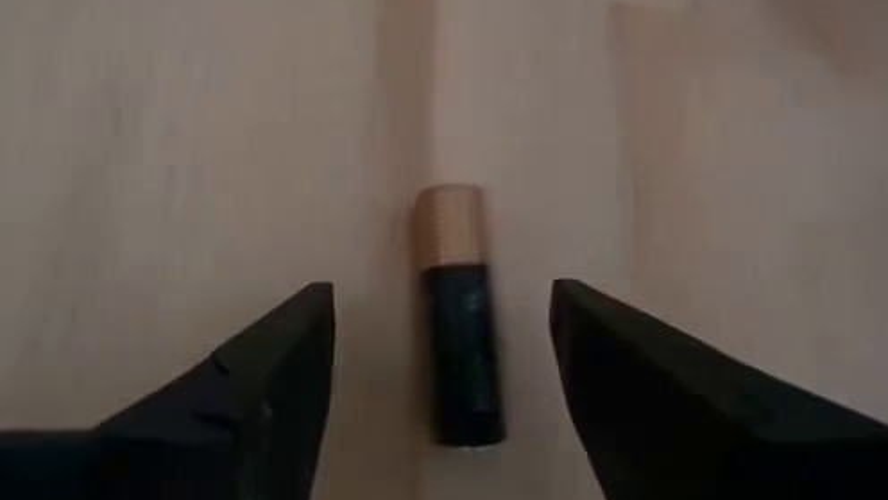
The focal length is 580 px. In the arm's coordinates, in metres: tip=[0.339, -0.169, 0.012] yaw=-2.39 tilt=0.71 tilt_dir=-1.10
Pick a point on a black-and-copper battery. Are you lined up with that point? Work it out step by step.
Black-and-copper battery: at (457, 314)
Spot straight below the gripper: (444, 307)
Gap right in the picture ~ 0.001 m
Gap up in the picture ~ -0.002 m
Picture right, in the arm's axes = (cos(yaw), sin(yaw)) = (cos(-2.39), sin(-2.39)) = (-0.731, -0.683)
Picture up, in the arm's axes = (-sin(yaw), cos(yaw)) = (0.683, -0.731)
Move = gap right * picture right + gap up * picture up = 0.001 * (-0.731, -0.683) + (-0.002) * (0.683, -0.731) = (-0.002, 0.001) m
Target = tip + move = (0.339, -0.169) + (-0.002, 0.001) = (0.337, -0.168) m
Distance to move = sqrt((-0.002)**2 + 0.001**2) = 0.002 m
Lined up (within 0.02 m)? 0.002 < 0.02, so yes
